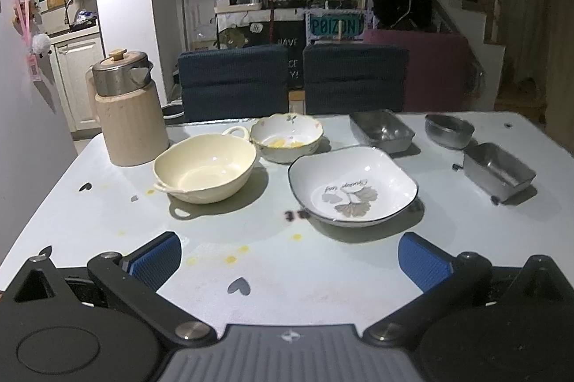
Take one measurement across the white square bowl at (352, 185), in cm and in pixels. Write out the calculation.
Actual span ~ 18.5 cm
Edge pixels: (296, 199), (408, 176)
Apparent span = sqrt((408 - 296)**2 + (199 - 176)**2) = 114 px
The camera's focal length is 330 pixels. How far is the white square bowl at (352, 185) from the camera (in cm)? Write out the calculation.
Distance = focal length * actual span / apparent span = 330 * 18.5 / 114 = 53.6 cm
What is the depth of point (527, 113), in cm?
238.0
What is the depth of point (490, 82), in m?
2.238
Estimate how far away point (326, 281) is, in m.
0.389
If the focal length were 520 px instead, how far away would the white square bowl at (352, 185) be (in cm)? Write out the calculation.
Distance = focal length * actual span / apparent span = 520 * 18.5 / 114 = 84.4 cm
